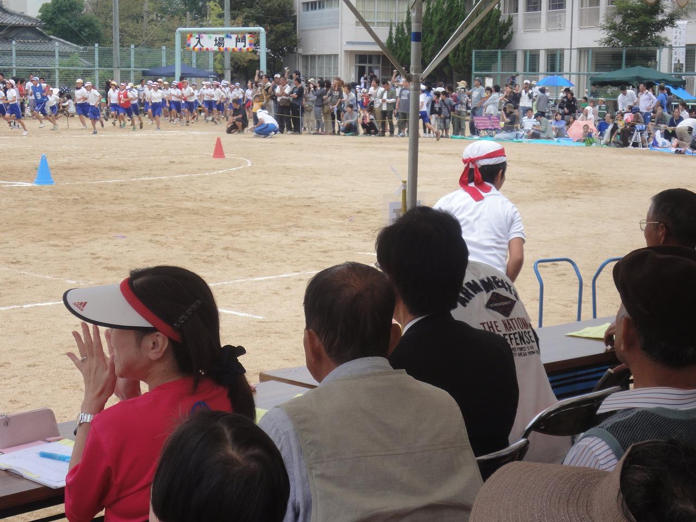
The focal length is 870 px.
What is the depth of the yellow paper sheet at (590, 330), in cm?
464.5
